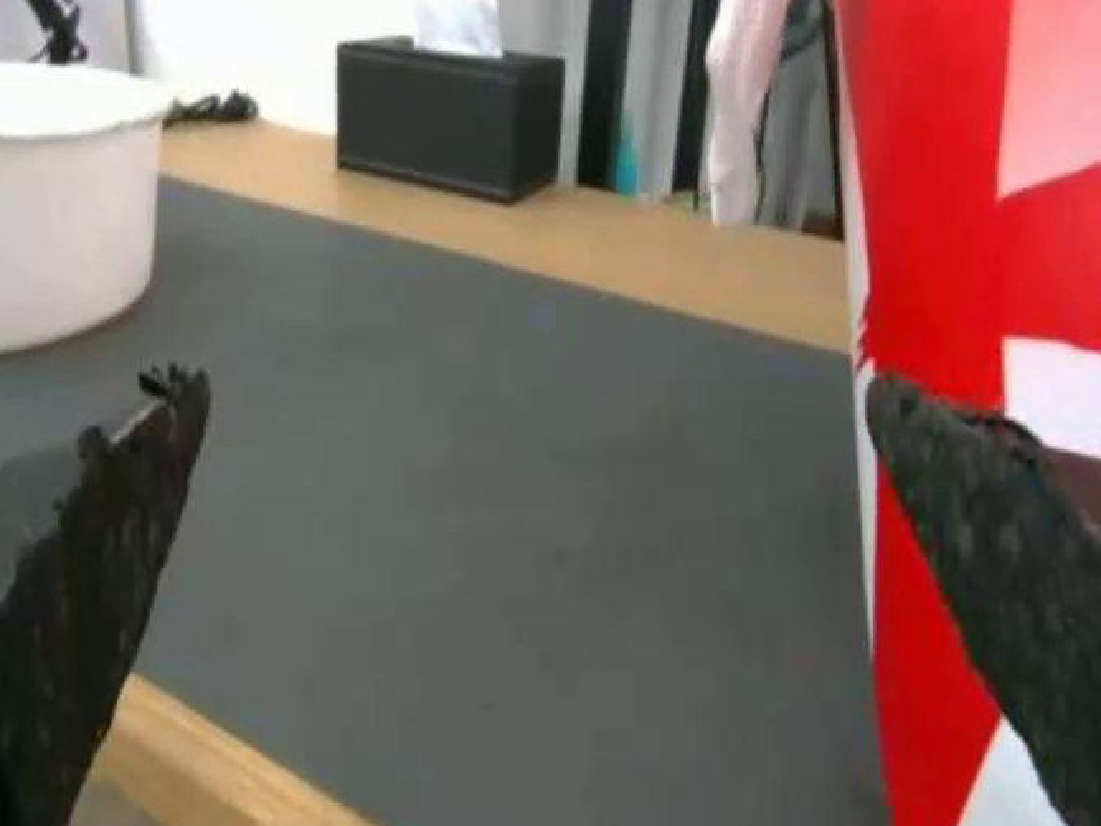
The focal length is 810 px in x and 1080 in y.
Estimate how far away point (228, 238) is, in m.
0.630
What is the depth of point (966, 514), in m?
0.103
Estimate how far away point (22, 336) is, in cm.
43.5
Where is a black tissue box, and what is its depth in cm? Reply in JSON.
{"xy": [449, 116], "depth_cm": 75.9}
